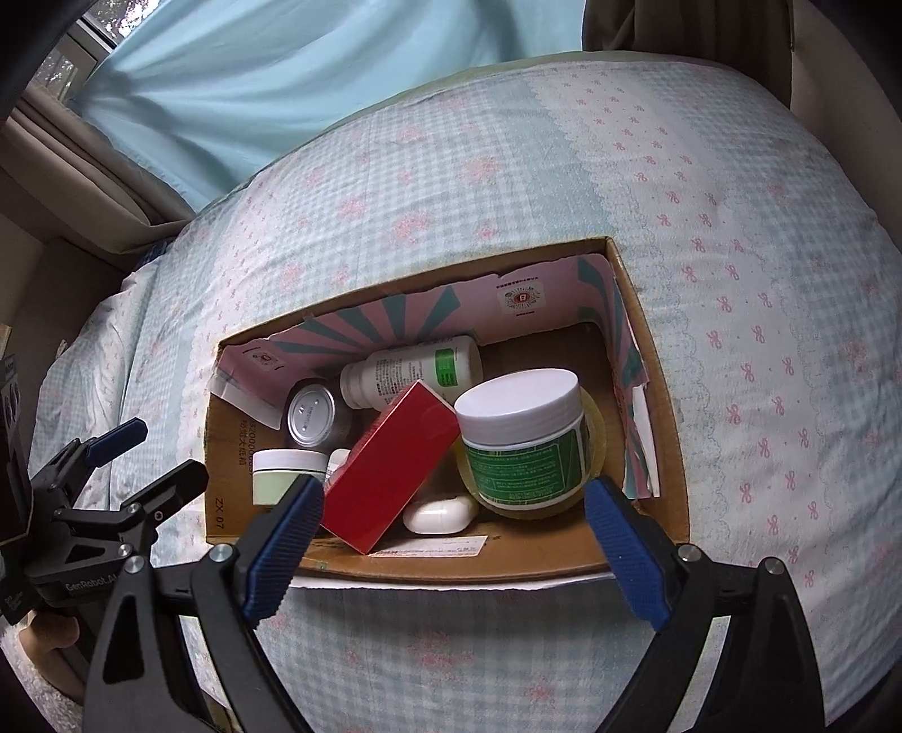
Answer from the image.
Between the jar @ column 524, row 431 and the red carton, the one that comes first in depth is the jar.
Relative to the camera, the cardboard box @ column 558, row 546 sits at a depth of 16 cm.
The width across the red carton works out to 4 cm.
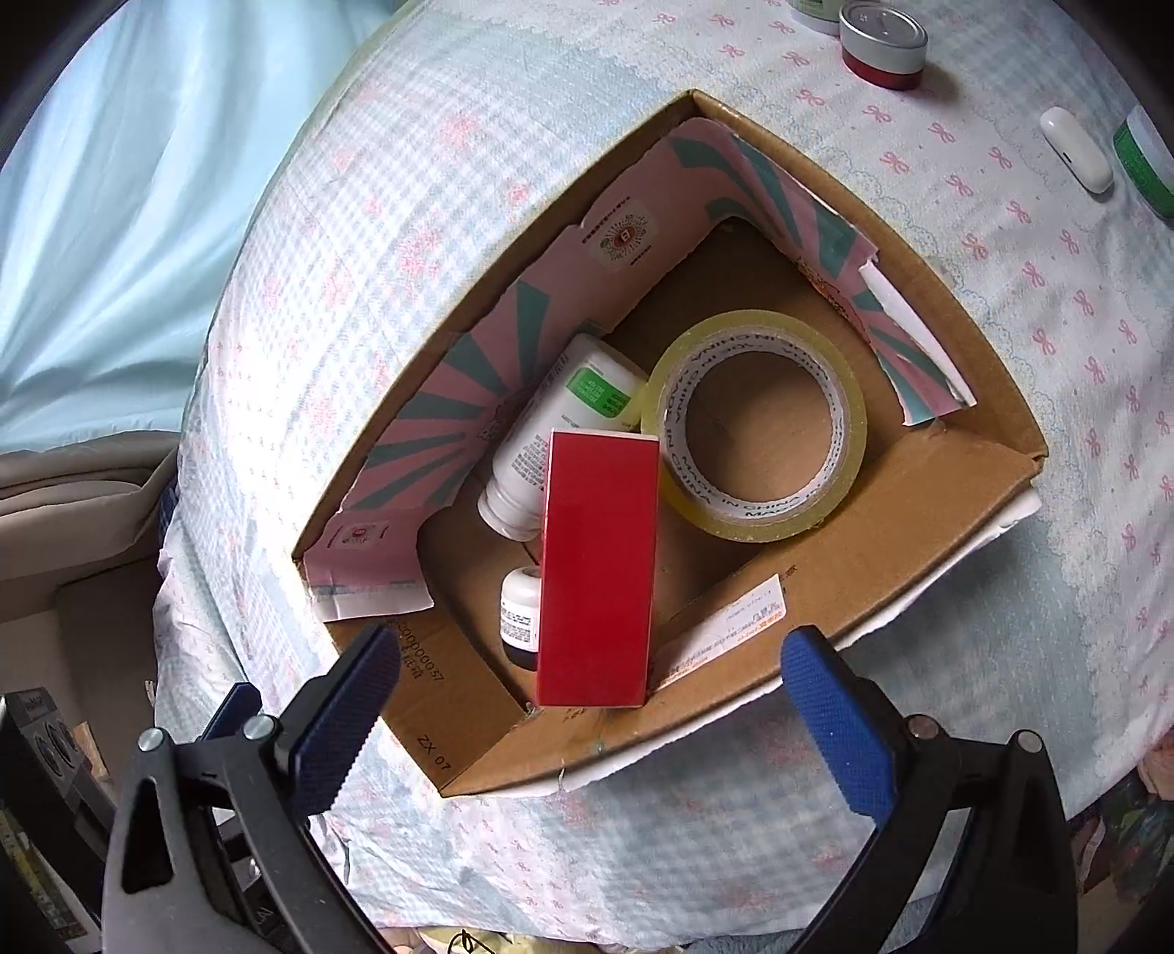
Between the red box and the white lid @ column 499, row 511, the one that comes first in depth is the red box.
The width across the red box works out to 4 cm.
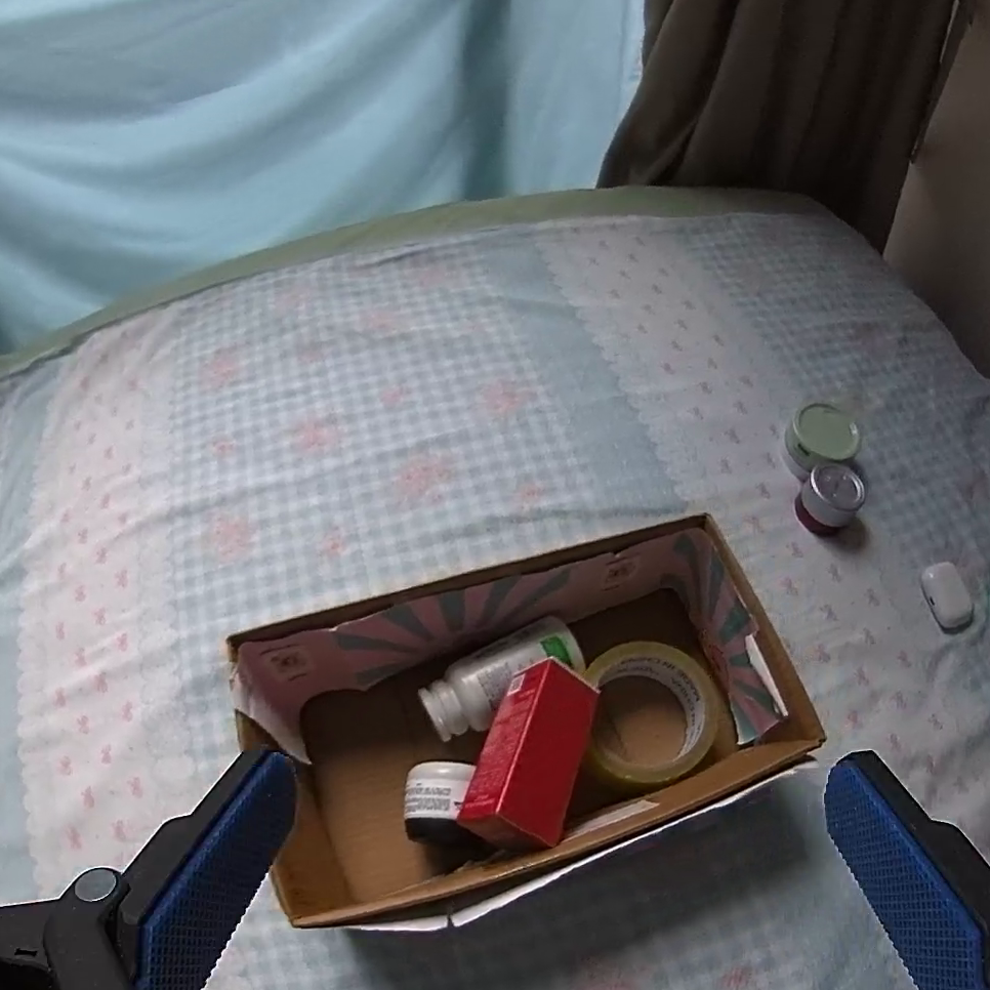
Between the small silver-topped can @ column 833, row 494 and the red box, the one that comes first in depth is the red box.
